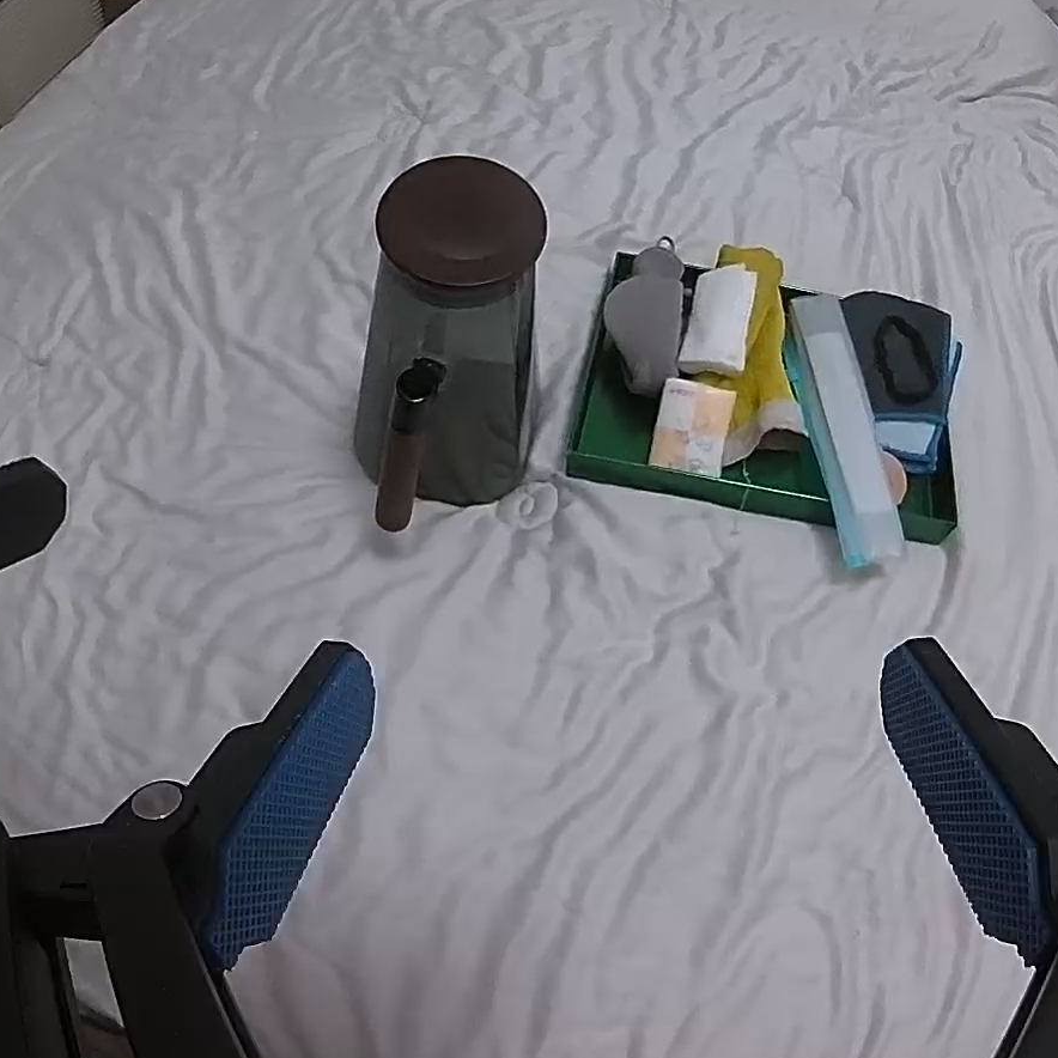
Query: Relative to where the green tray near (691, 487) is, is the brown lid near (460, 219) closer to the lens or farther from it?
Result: closer
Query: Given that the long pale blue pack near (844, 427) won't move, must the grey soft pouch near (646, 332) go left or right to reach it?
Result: right
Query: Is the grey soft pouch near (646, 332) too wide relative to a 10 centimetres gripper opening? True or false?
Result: false
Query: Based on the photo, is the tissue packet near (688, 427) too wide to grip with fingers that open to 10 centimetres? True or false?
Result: false
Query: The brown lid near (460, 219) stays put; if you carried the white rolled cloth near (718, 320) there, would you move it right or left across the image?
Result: left
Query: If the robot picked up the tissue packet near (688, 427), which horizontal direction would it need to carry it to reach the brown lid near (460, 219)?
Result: left
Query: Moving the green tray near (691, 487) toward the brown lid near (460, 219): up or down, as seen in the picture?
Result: up
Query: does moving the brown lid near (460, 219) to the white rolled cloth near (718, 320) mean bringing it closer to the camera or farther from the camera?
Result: farther
